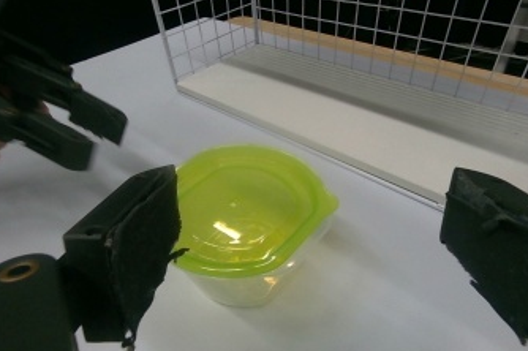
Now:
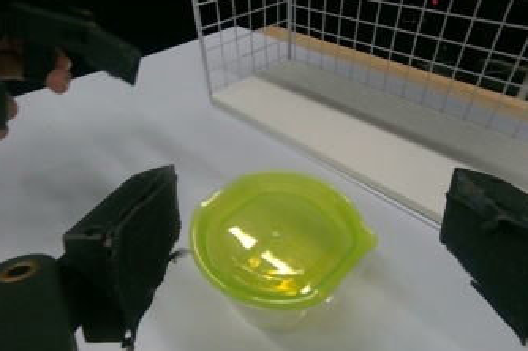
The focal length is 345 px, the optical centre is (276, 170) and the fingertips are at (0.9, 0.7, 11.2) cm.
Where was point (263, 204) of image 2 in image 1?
[222, 178]
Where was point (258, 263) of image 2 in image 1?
[216, 235]
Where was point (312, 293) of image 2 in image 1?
[269, 258]
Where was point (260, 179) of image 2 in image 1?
[219, 154]
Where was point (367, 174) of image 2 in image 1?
[334, 148]
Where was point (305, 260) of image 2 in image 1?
[265, 228]
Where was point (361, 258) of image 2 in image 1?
[321, 221]
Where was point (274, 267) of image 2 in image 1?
[232, 238]
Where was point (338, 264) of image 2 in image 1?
[297, 229]
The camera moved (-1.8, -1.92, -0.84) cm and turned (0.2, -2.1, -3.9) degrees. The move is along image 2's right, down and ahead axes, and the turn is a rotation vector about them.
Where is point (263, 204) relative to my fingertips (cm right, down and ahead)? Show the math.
In image 1: (222, 178)
Lens distortion: small
Corrected for the turn = (222, 178) rotated by (-0.2, 2.1, 3.9) degrees = (234, 176)
Shift in x = 234 - 263 = -29 px
Pixels from centre = 234 - 276 = -42 px
Depth = (focal length × move right - pixels from centre × move ahead) / shift = (345 × (-1.8) - (-42) × (-0.84)) / (-29) = (-621 - 35.28) / (-29) = -656.28 / (-29) = 22.6 cm
Right of the camera = (x - centre x) × depth / focal length = (263 - 276) × 22.6 / 345 = -0.9 cm
Down from the camera = (y - centre y) × depth / focal length = (204 - 170) × 22.6 / 345 = 2.2 cm
Offset = (right, down, depth) - fingertips = (-0.9, 2.2, 22.6) - (0.9, 0.7, 11.2) = (-1.8, 1.5, 11.4) cm
Between the fingers? no
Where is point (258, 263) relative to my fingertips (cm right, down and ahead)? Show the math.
In image 1: (216, 235)
Lens distortion: small
Corrected for the turn = (216, 235) rotated by (-0.2, 2.1, 3.9) degrees = (225, 232)
Shift in x = 225 - 258 = -33 px
Pixels from centre = 225 - 276 = -51 px
Depth = (focal length × move right - pixels from centre × move ahead) / shift = (345 × (-1.8) - (-51) × (-0.84)) / (-33) = (-621 - 42.84) / (-33) = -663.84 / (-33) = 20.1 cm
Right of the camera = (x - centre x) × depth / focal length = (258 - 276) × 20.1 / 345 = -1.0 cm
Down from the camera = (y - centre y) × depth / focal length = (263 - 170) × 20.1 / 345 = 5.4 cm
Offset = (right, down, depth) - fingertips = (-1.0, 5.4, 20.1) - (0.9, 0.7, 11.2) = (-1.9, 4.7, 8.9) cm
Between the fingers? no
